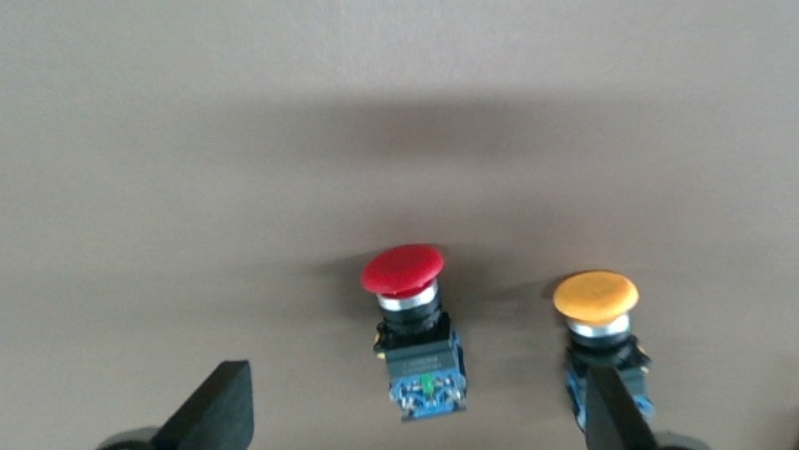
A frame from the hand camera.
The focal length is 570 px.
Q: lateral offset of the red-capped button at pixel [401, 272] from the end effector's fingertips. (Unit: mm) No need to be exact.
left by 16

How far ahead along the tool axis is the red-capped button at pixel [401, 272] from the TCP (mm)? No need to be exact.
99

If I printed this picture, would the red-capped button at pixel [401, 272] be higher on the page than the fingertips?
yes

